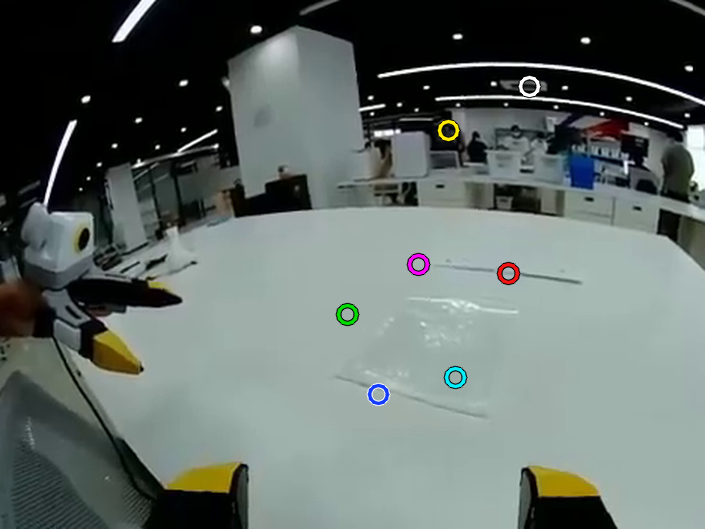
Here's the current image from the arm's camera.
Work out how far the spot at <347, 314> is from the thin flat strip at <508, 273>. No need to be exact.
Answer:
13 inches
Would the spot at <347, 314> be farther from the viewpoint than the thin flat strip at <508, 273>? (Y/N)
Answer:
N
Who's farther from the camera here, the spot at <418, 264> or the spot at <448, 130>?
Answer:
The spot at <448, 130>
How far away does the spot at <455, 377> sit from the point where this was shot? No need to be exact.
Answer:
12 inches
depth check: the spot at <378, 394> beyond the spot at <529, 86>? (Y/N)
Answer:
N
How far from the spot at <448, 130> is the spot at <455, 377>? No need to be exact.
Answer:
159 inches
